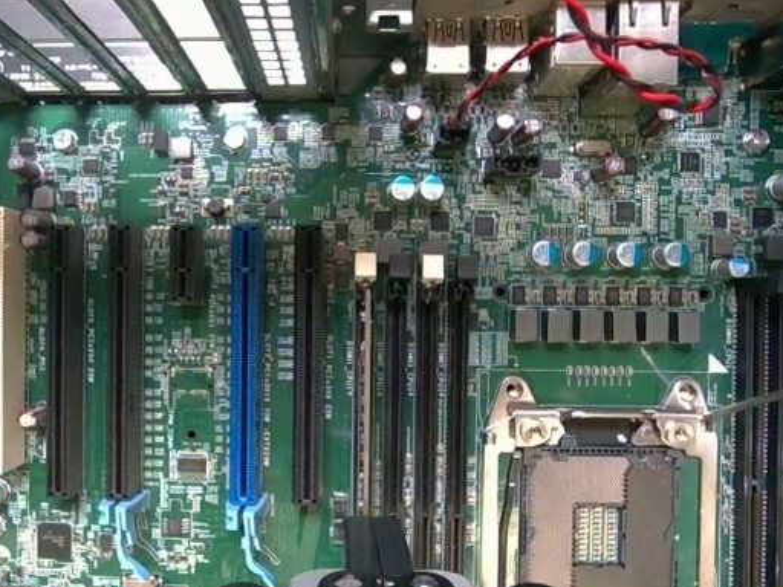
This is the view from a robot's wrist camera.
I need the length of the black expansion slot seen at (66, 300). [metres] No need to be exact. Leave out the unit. 0.09
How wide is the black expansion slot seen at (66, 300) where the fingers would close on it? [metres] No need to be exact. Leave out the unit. 0.01
